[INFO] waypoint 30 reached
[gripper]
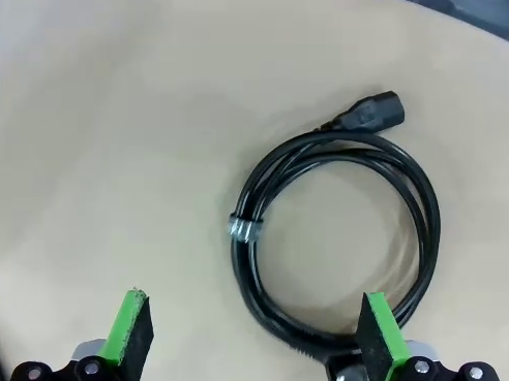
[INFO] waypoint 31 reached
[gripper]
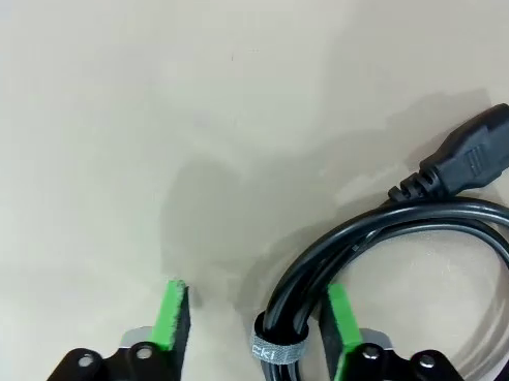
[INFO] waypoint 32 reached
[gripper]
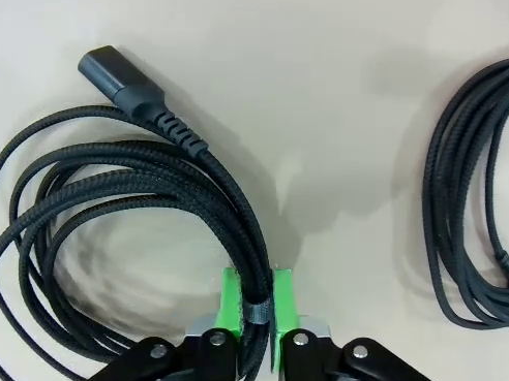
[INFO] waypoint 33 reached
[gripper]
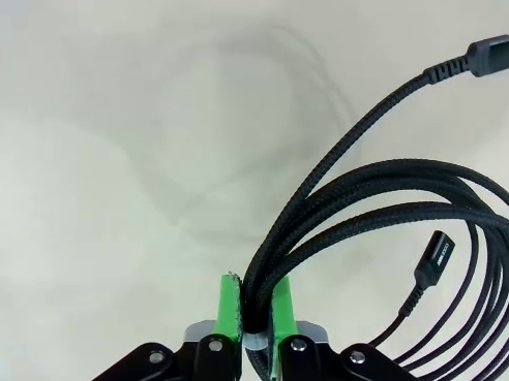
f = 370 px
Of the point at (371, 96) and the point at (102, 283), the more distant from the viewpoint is the point at (102, 283).
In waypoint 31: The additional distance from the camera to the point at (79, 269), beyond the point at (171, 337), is 5.0 cm.
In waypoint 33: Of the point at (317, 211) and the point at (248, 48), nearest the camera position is the point at (317, 211).
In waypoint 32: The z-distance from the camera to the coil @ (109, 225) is 16.0 cm.
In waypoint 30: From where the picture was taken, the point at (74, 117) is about 25.0 cm away.
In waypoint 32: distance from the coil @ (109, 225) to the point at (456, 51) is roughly 16.8 cm
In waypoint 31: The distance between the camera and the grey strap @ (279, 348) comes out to 13.5 cm.
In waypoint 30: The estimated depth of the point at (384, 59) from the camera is 23.7 cm.
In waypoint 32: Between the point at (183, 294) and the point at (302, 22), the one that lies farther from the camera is the point at (183, 294).
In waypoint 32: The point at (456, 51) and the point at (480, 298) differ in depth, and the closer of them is the point at (456, 51).
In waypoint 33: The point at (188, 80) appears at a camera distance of 21.9 cm.
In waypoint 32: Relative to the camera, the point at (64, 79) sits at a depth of 13.7 cm.
